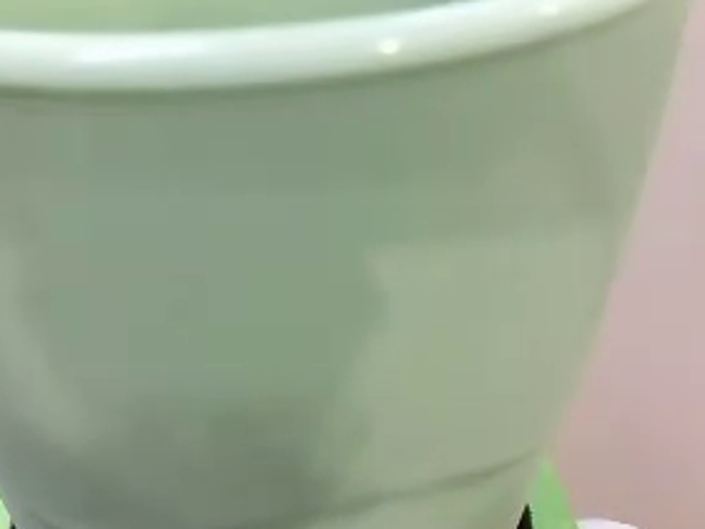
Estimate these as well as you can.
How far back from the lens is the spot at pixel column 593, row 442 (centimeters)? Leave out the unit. 22.4
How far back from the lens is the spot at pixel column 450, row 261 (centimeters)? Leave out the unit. 6.1
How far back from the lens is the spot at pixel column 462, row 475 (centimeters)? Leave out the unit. 8.1
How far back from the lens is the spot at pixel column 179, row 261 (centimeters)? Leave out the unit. 5.7
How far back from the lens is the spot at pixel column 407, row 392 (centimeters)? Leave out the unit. 6.9
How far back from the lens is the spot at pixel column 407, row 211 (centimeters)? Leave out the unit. 5.7
